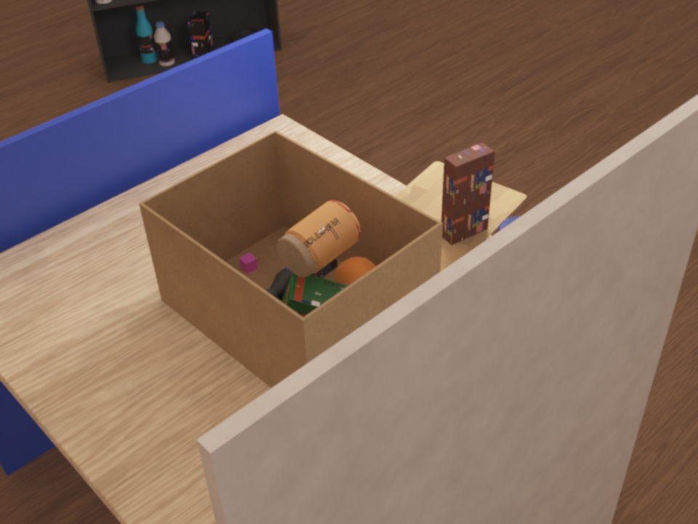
**Question:** Measure the block at (248, 263) to the box at (467, 193), straight line. A rough figure will do.
**Answer:** Approximately 0.4 meters.

**Question:** Work out which of the jar at (318, 239) and the block at (248, 263) is closer to the camera.
**Answer:** The jar.

**Question:** The spot at pixel (431, 274) is less than 2 meters from camera, true?
**Answer:** Yes.

**Question:** From the viewpoint of this shot, is the box at (467, 193) under 3.9 meters away?
**Answer:** Yes.

**Question:** Is the spot at pixel (361, 300) at less than 0.98 meters from the camera?
**Answer:** No.

**Question:** Depth of the spot at pixel (394, 290) from the viewer? A rough figure will do.
**Answer:** Approximately 1.4 meters.

